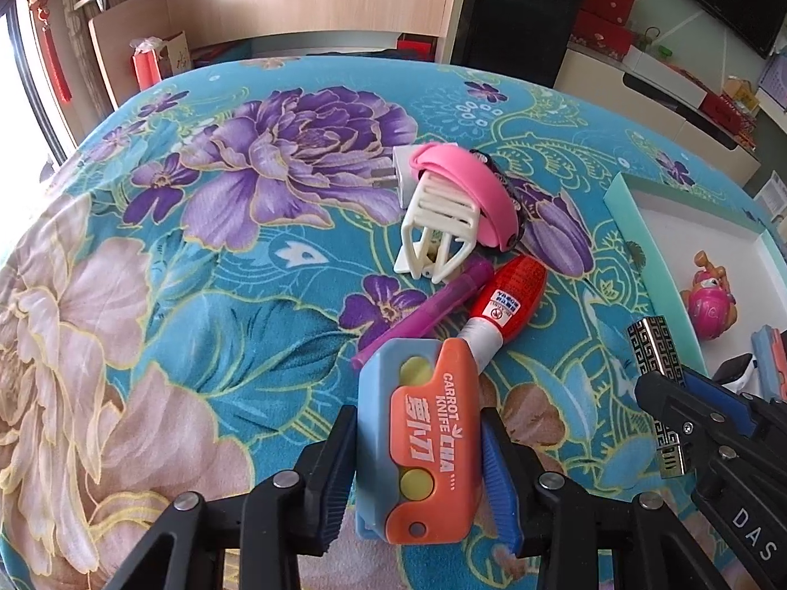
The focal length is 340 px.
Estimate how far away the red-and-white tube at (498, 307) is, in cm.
16.1
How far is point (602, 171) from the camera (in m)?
0.26
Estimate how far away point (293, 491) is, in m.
0.07
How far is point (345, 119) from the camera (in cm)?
24.4
